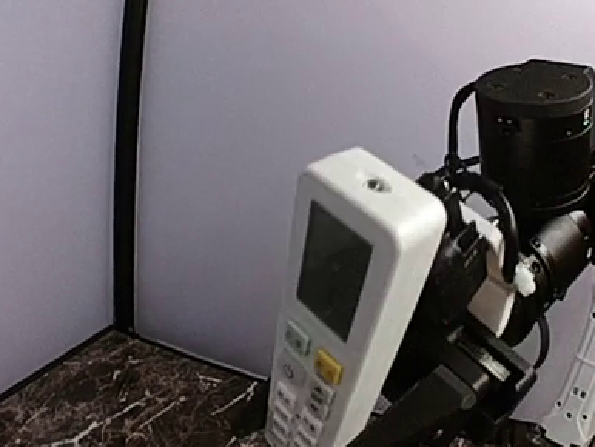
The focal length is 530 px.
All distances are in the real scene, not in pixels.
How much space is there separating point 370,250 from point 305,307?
0.037 m

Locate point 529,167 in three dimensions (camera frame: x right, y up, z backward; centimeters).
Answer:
(10.2, 2.4, -21.7)

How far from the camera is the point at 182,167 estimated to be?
90.1 cm

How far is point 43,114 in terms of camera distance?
72.3cm

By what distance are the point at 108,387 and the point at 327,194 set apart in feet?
2.457

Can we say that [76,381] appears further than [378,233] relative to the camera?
Yes

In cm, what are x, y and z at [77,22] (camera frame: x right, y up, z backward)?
(-34.5, 31.3, -73.9)

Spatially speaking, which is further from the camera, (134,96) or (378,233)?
(134,96)

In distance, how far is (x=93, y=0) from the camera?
756 millimetres

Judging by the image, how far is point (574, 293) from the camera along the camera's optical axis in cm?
71.1

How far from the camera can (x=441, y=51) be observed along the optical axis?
27.39 inches

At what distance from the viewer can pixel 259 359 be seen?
944mm

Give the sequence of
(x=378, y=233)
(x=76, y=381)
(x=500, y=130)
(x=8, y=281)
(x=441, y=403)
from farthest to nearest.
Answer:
(x=76, y=381) > (x=8, y=281) > (x=500, y=130) > (x=441, y=403) > (x=378, y=233)

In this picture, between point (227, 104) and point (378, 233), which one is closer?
point (378, 233)

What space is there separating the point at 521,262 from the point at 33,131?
27.77 inches

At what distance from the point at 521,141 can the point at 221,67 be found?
686 mm

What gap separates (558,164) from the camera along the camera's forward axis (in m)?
0.214

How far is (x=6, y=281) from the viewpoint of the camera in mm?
710

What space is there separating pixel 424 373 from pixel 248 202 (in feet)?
2.264

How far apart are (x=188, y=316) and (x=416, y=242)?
2.948 feet

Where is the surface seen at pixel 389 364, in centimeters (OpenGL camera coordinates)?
(2.8, -4.4, -15.9)

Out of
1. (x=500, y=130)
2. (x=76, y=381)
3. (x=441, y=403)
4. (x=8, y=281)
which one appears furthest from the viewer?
(x=76, y=381)

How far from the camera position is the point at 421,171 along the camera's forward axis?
0.749 m
